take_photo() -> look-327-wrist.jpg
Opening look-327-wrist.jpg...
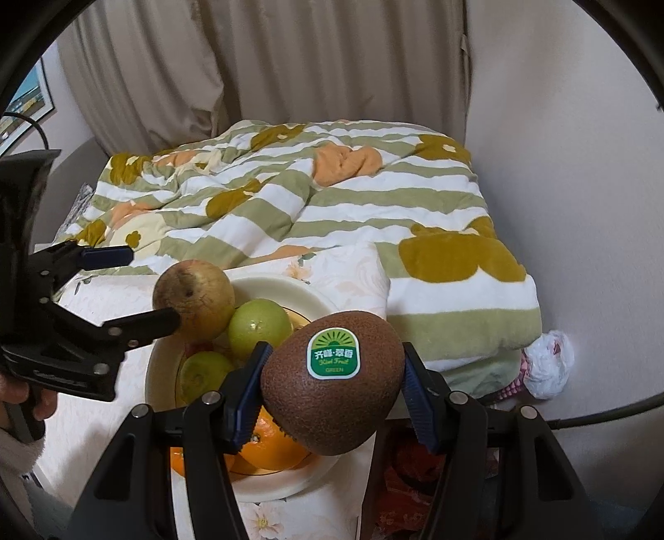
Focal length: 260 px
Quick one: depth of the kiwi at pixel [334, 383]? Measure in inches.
3.1 inches
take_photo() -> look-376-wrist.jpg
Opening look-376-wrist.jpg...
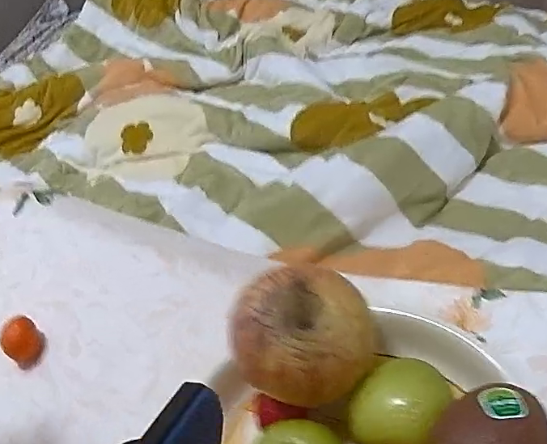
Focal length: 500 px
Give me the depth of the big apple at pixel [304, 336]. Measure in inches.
8.7 inches
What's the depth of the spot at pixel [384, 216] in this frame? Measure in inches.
23.6 inches
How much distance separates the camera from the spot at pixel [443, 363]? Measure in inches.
10.3 inches
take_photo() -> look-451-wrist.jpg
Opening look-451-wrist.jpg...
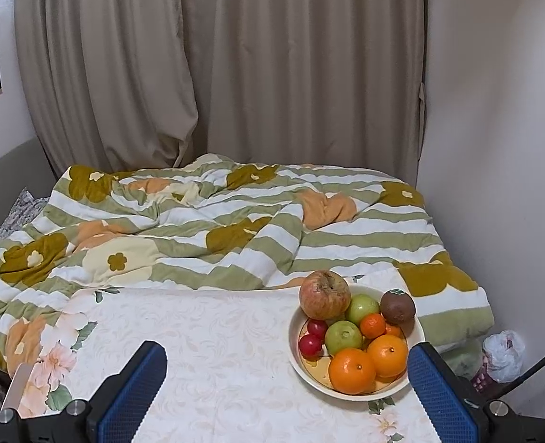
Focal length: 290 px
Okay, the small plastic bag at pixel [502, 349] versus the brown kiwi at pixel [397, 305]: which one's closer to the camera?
The brown kiwi
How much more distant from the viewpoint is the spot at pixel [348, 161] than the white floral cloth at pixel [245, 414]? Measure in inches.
48.0 inches
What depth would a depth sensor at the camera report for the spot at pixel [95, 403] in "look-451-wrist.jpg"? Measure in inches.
2.4 inches
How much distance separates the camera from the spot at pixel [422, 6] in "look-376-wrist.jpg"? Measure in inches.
40.4 inches
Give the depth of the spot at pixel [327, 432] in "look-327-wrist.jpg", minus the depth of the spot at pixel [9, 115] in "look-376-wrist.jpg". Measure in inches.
-38.7 inches
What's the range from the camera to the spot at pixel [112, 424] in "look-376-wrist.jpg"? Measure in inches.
12.1 inches
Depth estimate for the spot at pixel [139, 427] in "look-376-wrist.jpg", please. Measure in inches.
11.9 inches
